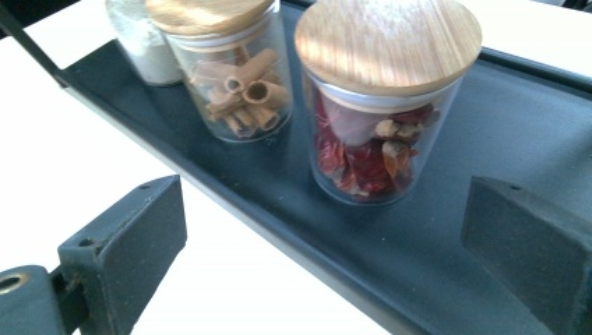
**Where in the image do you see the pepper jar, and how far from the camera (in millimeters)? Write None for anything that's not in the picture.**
column 380, row 140, 126 mm

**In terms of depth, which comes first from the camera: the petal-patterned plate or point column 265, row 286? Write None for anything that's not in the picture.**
None

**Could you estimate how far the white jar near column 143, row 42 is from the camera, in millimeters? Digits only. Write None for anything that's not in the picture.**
213

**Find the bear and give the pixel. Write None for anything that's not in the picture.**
None

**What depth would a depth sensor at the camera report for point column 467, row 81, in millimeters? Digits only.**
217

